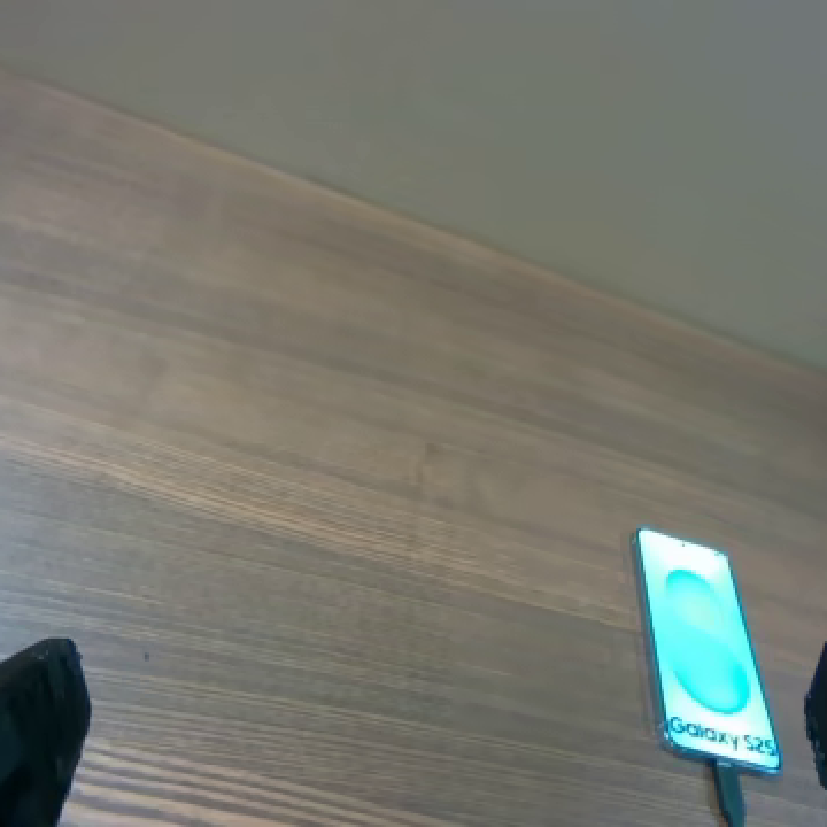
Q: Actual length of the phone near (706, 665), please. Report lengths in metres. Return JSON.
A: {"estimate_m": 0.139}
Q: The phone near (706, 665) is how far from the camera? Report lengths in metres. Return JSON.
A: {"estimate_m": 0.418}
